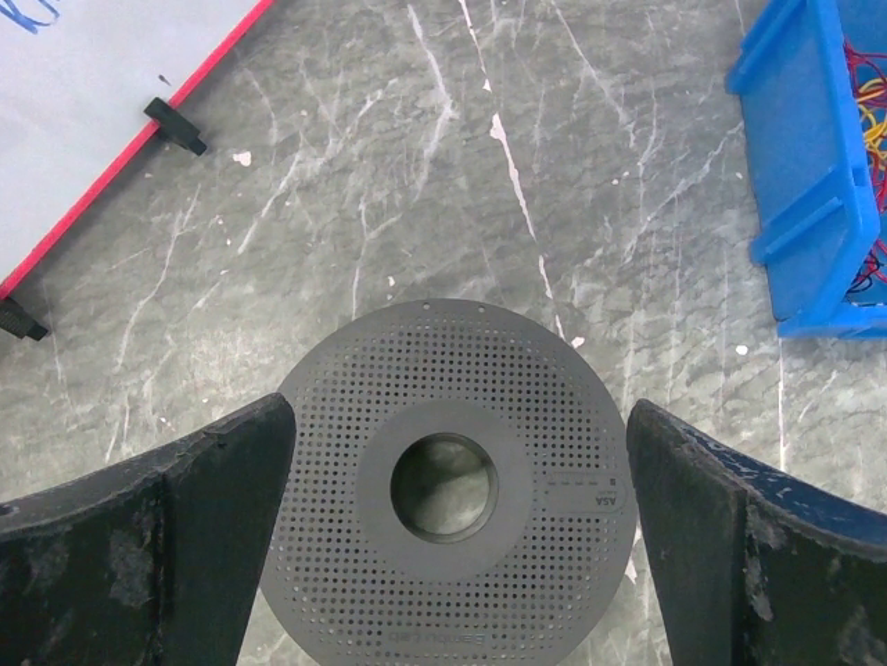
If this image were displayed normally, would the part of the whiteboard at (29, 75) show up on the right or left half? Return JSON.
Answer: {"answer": "left"}
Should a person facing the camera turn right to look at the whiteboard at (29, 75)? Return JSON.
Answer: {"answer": "yes"}
